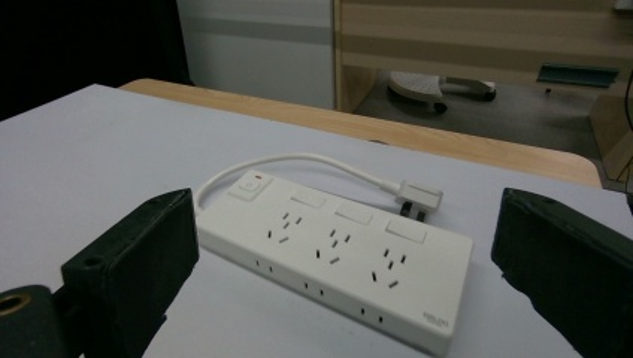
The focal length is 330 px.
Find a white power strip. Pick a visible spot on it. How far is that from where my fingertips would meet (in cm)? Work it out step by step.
Where the fingertips would meet: at (341, 197), depth ≈ 11.2 cm
White power strip: at (366, 260), depth ≈ 23.4 cm
Ahead = object depth − fingertip depth = 23.4 − 11.2 = 12.2 cm
Right of the fingertips ≈ 2.8 cm
Down from the fingertips ≈ 5.2 cm
Total distance = √(ahead² + right² + down²) = √(12.2² + 2.8² + 5.2²) = 13.6 cm
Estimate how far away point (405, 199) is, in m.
0.281
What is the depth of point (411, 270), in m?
0.225
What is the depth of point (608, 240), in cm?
6.5
